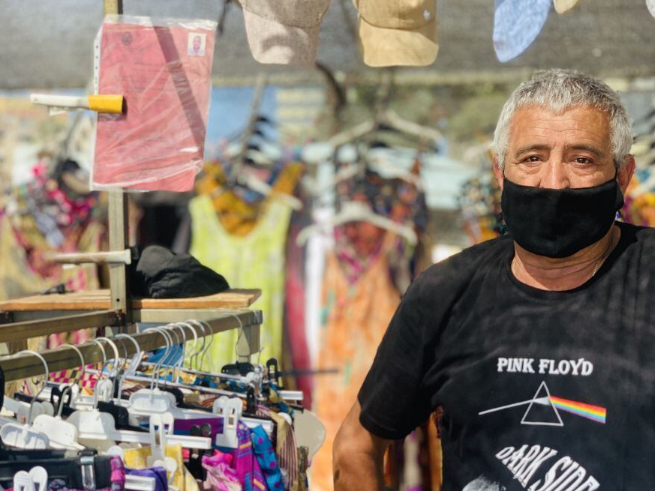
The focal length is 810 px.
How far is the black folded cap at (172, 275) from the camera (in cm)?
209.2
